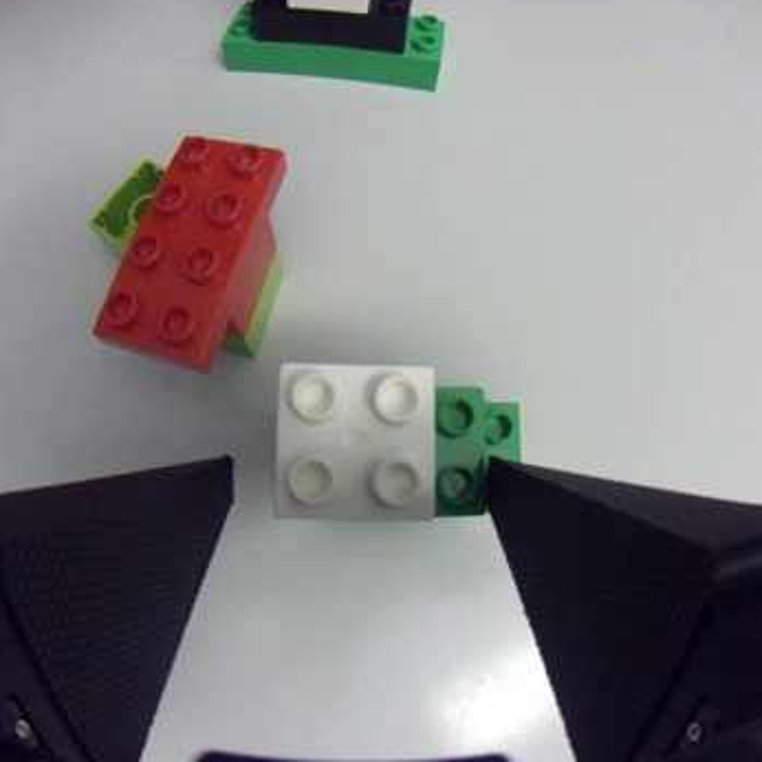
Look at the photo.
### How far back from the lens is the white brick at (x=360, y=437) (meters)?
0.099

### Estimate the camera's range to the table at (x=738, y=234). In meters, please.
0.188

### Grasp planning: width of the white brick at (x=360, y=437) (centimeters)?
3.2

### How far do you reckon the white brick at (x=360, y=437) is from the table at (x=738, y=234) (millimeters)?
212

